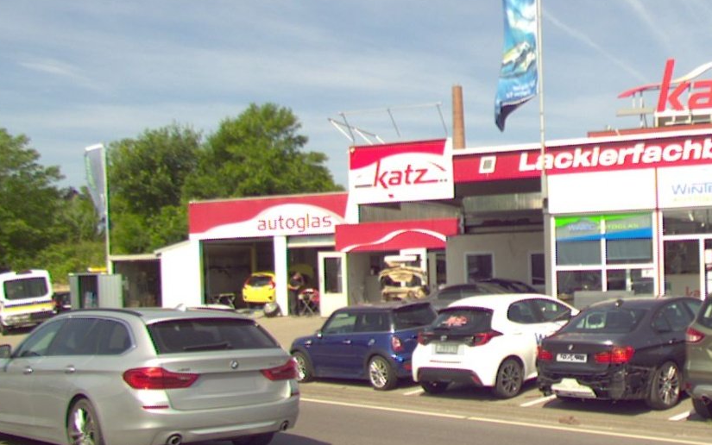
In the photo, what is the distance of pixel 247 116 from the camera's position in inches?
1960

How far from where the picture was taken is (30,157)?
189 feet

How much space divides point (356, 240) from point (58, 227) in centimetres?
3352

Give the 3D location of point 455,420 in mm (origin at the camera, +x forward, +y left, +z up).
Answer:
(10858, -1269, -2463)

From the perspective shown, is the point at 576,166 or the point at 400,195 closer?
the point at 576,166

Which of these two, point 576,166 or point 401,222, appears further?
point 401,222

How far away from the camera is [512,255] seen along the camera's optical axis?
28.5 m

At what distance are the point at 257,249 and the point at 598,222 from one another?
81.3 feet

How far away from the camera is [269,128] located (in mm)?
47512

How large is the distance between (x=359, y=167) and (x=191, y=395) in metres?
17.0

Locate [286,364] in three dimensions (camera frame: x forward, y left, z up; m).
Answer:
(6.95, 0.53, -1.10)

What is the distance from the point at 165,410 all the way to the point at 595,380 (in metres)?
5.79

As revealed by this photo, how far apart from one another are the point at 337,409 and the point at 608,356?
15.2 feet

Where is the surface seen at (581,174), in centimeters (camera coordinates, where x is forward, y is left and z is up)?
(2061, -550, 116)

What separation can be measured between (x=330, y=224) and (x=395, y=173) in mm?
12324

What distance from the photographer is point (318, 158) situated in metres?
48.9

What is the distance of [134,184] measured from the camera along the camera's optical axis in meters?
50.8

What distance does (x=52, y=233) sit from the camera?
191ft

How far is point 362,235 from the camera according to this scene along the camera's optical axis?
32.5 metres

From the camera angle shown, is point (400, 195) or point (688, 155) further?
point (400, 195)

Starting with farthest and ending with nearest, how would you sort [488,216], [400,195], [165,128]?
[165,128] → [488,216] → [400,195]

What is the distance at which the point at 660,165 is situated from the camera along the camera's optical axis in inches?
775

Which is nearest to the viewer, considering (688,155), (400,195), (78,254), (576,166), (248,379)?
(248,379)
